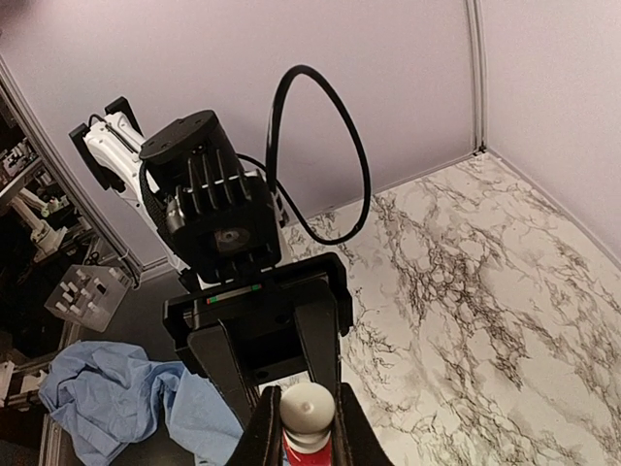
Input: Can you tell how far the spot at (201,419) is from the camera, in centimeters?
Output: approximately 44.5 cm
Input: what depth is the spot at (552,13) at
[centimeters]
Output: approximately 41.3 cm
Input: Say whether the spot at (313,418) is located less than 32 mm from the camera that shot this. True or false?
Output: false
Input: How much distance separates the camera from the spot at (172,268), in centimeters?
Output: approximately 81.0 cm
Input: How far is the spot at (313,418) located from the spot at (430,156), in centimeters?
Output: approximately 88.7 cm
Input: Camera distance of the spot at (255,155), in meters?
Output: approximately 0.738 m
